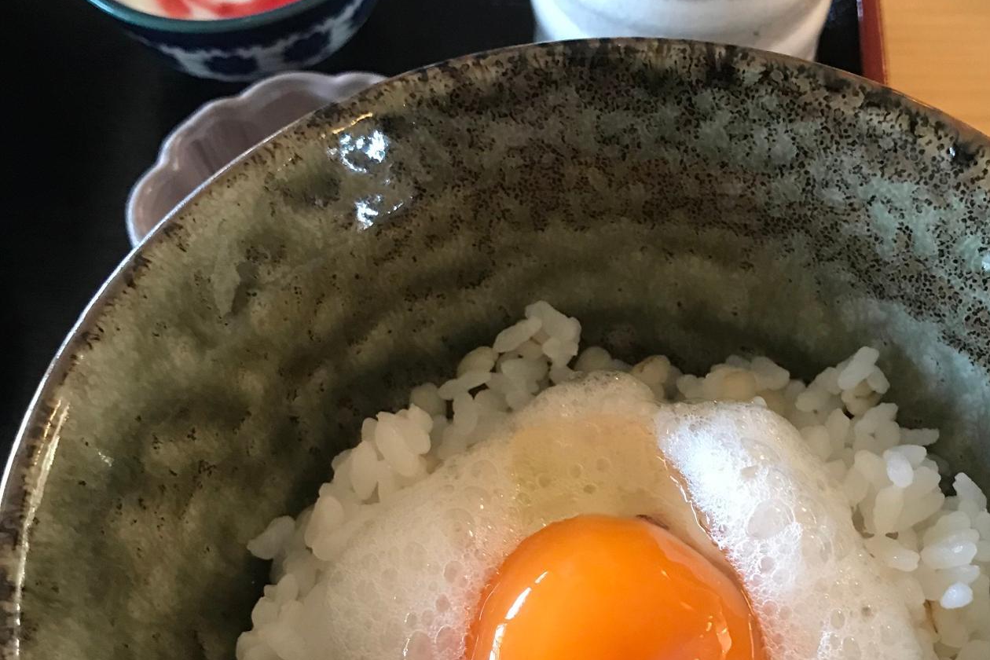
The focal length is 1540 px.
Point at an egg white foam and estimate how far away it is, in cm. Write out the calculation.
Pixel: (701, 505)
Opposite edges: (357, 538), (922, 656)
Span in the image = sqrt((922 - 357)**2 + (656 - 538)**2) = 577 px
Physical span ~ 8.4 cm
Depth = focal length * physical span / span in the image = 1540 * 8.4 / 577 = 22.4 cm
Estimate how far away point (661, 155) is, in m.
0.230
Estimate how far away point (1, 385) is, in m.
0.272
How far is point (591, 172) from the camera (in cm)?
23.2
